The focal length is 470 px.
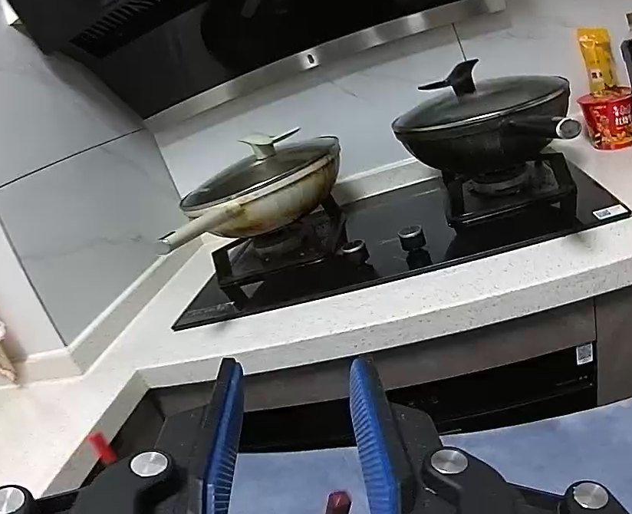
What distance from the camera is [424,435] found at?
0.300ft

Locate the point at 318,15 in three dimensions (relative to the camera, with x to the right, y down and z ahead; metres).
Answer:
(0.010, -0.495, 0.890)

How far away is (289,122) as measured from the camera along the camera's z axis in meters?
1.102

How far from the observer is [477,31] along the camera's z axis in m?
0.936

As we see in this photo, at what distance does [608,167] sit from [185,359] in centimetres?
80.5

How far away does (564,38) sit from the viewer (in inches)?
35.35

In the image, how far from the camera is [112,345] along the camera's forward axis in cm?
82.7

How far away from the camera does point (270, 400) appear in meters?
0.687

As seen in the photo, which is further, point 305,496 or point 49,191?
point 49,191

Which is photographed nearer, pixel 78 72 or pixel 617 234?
pixel 617 234

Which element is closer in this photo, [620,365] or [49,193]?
[620,365]

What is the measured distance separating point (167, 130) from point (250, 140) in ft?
1.428

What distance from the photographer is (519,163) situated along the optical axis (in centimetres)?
71.0

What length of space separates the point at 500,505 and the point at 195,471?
0.055 m

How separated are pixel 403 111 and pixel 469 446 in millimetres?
807

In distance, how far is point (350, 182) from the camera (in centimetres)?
111.9

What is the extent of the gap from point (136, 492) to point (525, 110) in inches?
26.84

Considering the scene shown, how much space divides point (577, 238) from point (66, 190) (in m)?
0.883

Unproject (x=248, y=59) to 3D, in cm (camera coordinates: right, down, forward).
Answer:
(-14.3, -43.2, 97.1)

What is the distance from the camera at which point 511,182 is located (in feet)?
2.494

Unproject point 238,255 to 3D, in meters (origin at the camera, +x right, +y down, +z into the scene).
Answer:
(-0.156, -0.004, 0.950)

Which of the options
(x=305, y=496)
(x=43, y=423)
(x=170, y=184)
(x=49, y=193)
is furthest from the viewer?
(x=170, y=184)

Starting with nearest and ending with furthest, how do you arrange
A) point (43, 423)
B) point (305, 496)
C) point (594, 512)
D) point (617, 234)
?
point (594, 512) → point (305, 496) → point (617, 234) → point (43, 423)
